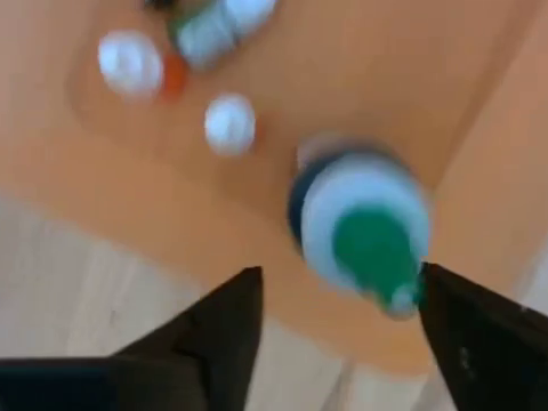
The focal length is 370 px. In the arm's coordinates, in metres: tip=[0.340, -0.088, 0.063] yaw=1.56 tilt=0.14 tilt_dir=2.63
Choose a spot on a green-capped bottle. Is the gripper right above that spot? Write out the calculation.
Green-capped bottle: at (360, 219)
Spot straight below the gripper: (315, 215)
Gap right in the image ≈ 0.000 m
Gap up in the image ≈ 0.024 m
Image right, in the arm's axes = (cos(yaw), sin(yaw)) = (cos(1.56), sin(1.56)) = (0.011, 1.000)
Image up, in the arm's axes = (-sin(yaw), cos(yaw)) = (-1.000, 0.011)
Move = gap right × image right + gap up × image up = 0.000 × (0.011, 1.000) + 0.024 × (-1.000, 0.011) = (-0.024, 0.000) m
New position = tip + move = (0.340, -0.088) + (-0.024, 0.000) = (0.316, -0.088) m
Distance to move = √((-0.024)² + 0.000²) = 0.024 m
Lined up (within 0.02 m)? 0.024 ≥ 0.02, so no
